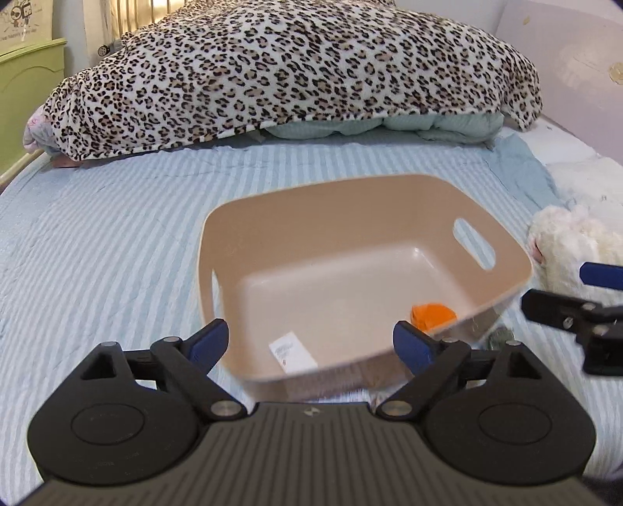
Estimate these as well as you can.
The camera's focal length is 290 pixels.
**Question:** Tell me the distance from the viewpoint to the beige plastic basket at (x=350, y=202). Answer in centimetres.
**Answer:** 34.1 cm

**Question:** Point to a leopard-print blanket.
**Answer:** (x=292, y=74)

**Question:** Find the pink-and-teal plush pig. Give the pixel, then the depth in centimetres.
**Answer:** Can't see any pink-and-teal plush pig

